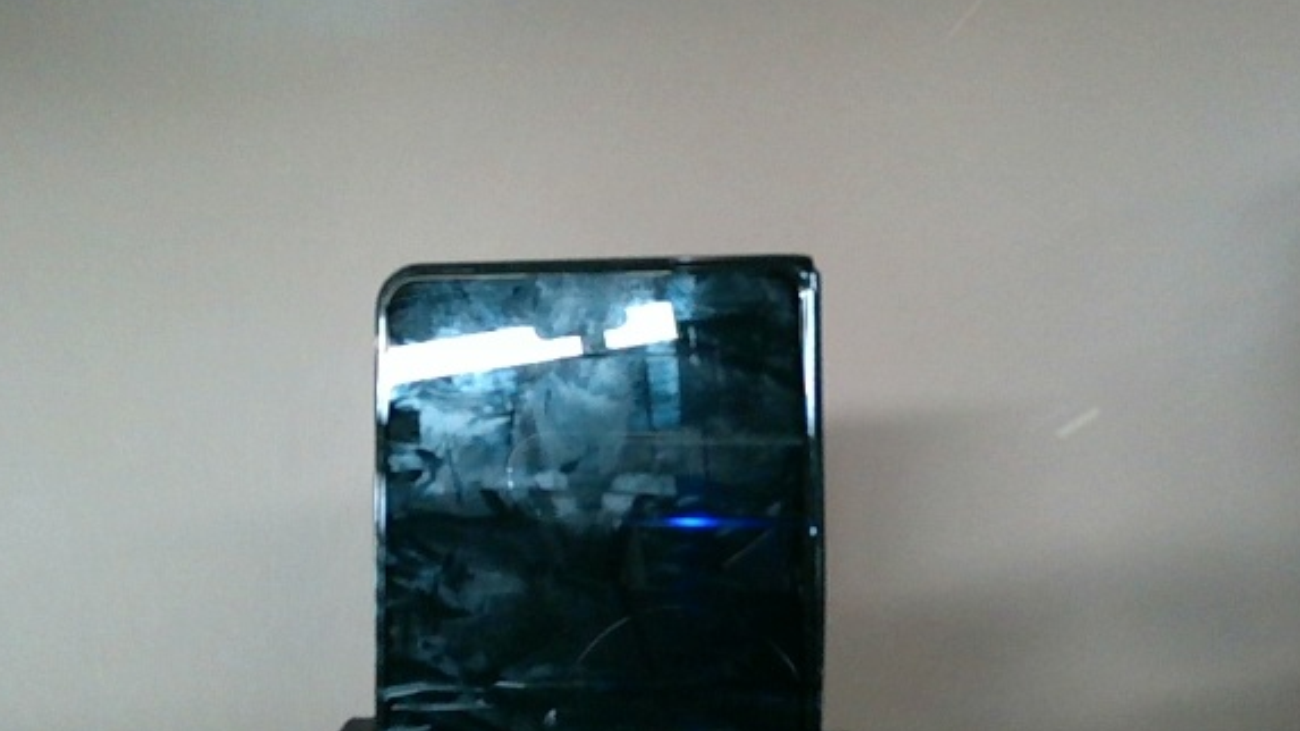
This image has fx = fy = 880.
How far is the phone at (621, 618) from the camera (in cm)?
14.4
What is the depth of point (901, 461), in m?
0.273
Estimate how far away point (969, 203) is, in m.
0.278
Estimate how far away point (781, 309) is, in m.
0.144
